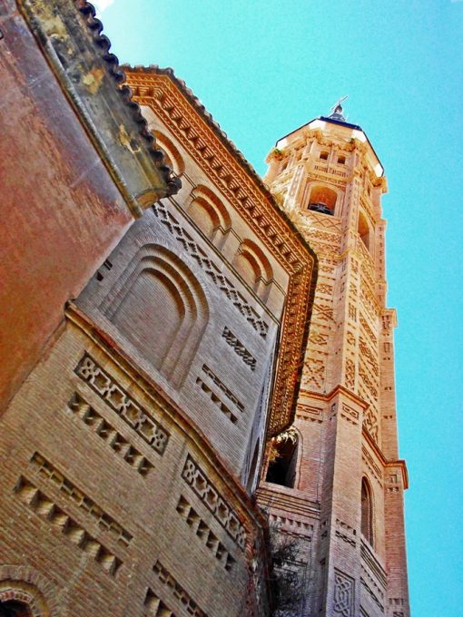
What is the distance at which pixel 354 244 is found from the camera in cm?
2553

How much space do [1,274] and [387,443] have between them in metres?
15.8

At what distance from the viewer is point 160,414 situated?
6.70 m

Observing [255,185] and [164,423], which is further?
[255,185]

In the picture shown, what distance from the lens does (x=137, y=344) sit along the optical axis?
7.55m

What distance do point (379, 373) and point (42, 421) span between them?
1772 centimetres

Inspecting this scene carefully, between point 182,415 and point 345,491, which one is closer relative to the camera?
point 182,415

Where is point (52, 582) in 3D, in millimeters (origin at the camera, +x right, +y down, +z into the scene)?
(-1170, 1793, 4832)

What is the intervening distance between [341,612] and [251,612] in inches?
254

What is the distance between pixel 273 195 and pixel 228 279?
241 centimetres

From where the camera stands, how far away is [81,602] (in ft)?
16.2

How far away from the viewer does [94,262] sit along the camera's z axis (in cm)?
641

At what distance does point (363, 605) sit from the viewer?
13492 mm

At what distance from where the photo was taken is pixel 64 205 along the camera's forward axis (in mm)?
5980

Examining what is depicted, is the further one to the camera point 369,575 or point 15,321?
point 369,575

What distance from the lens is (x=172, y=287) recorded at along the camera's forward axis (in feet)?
28.5

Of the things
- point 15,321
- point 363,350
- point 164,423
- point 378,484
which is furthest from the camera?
point 363,350

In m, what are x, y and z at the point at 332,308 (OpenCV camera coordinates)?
(3.04, -0.01, 22.27)

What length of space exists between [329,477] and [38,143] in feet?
37.6

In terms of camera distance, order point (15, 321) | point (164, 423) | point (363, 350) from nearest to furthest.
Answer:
point (15, 321) < point (164, 423) < point (363, 350)

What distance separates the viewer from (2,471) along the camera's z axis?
196 inches

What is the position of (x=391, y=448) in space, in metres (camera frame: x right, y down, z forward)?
(4.15, 3.64, 19.19)

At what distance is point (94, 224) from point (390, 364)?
57.5 ft
